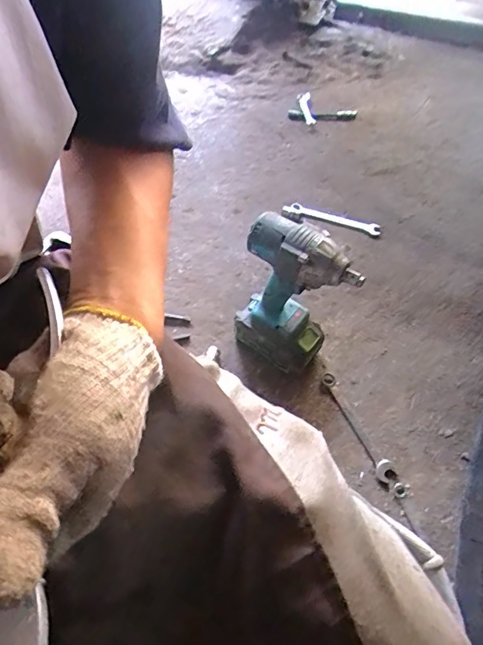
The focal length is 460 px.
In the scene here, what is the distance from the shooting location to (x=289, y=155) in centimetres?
108.3

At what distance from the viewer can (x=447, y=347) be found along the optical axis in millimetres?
795

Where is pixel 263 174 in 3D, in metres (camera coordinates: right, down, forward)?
(0.053, -0.350, 1.092)

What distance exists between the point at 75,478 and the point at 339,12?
1707mm

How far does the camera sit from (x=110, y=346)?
21.1cm

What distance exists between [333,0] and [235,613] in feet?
5.599

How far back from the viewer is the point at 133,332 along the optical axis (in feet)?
0.757

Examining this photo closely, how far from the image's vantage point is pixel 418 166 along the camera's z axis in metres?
1.148

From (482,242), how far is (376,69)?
32.10 inches

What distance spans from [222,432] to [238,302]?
1.791 feet

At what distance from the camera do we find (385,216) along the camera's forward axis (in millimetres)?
1010

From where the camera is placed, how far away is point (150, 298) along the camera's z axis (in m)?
0.253

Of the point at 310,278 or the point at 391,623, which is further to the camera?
the point at 310,278

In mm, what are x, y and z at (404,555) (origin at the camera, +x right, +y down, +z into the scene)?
(132, 188, 372)

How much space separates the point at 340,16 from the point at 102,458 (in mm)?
1687

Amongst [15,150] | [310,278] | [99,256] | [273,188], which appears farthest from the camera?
[273,188]

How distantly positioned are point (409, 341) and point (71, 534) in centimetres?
71.7

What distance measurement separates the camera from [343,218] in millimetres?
977

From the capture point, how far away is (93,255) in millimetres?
265

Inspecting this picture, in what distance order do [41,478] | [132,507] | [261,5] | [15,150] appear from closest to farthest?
[41,478]
[15,150]
[132,507]
[261,5]

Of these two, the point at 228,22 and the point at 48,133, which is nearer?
the point at 48,133

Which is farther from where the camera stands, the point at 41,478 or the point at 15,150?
the point at 15,150

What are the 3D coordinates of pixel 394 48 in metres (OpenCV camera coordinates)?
(0.465, -0.828, 1.394)
